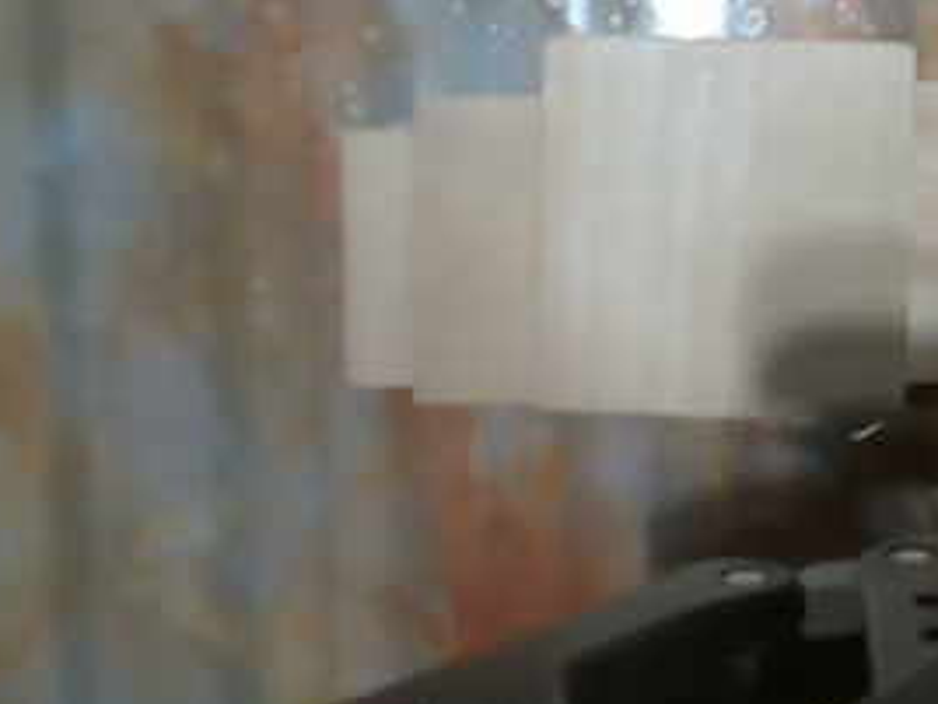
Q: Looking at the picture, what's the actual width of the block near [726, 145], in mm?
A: I'd put it at 58 mm.
